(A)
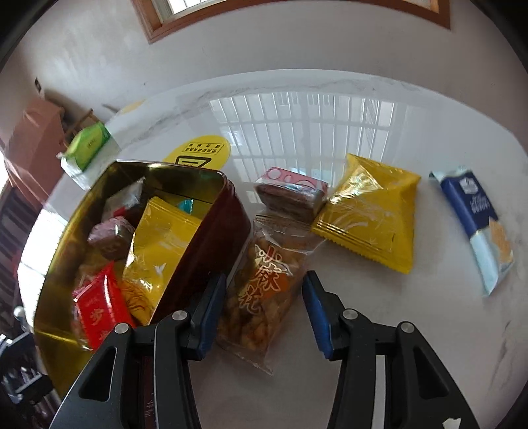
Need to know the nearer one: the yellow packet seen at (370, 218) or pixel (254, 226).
yellow packet seen at (370, 218)

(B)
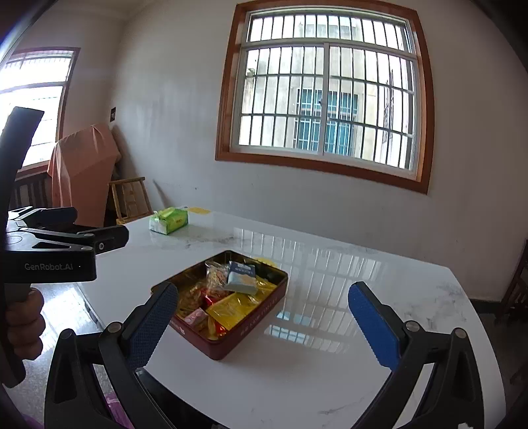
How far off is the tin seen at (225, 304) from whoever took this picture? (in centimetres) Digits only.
32.9

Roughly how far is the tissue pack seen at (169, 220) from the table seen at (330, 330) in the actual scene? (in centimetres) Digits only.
61.1

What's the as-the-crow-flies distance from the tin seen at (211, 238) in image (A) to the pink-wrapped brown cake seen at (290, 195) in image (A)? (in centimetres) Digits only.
5.6

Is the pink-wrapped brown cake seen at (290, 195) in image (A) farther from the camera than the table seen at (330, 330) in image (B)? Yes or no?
no

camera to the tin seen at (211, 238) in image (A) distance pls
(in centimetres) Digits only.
10.2

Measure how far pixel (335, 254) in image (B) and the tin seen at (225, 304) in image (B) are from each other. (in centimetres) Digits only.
43.1

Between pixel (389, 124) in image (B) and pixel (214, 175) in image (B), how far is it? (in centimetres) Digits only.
139.2

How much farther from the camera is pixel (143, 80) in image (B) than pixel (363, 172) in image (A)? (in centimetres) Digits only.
140.8

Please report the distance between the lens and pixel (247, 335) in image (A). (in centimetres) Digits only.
9.8

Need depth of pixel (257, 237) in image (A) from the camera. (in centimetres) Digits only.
12.7

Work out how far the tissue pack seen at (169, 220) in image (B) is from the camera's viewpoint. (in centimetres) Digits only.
66.9

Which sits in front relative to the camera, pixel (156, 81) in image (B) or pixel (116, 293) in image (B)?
pixel (116, 293) in image (B)

